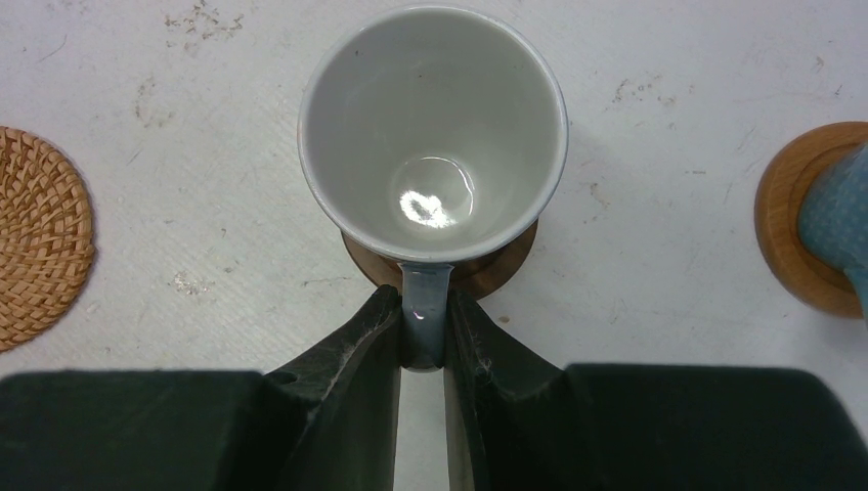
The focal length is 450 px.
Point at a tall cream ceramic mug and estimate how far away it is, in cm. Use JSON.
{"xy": [432, 118], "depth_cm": 14.4}
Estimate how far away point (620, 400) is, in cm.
3.2
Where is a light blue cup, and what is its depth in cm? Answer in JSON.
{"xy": [833, 214], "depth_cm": 17.6}
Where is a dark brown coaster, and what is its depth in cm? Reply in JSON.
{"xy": [480, 275], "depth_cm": 19.7}
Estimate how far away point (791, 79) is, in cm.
21.2
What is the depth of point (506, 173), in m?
0.137
